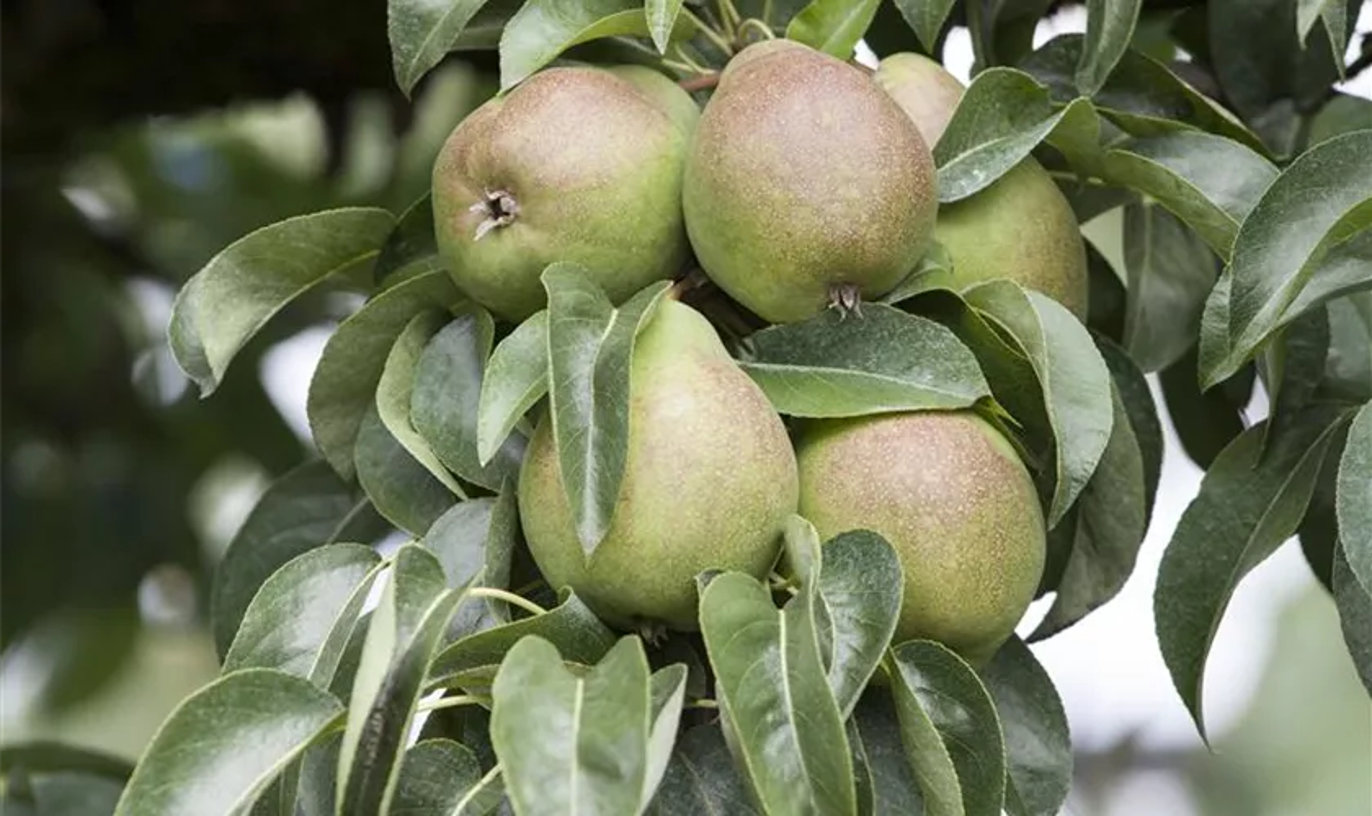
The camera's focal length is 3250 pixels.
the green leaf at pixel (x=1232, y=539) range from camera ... 878 mm
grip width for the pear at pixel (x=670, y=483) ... 67 mm
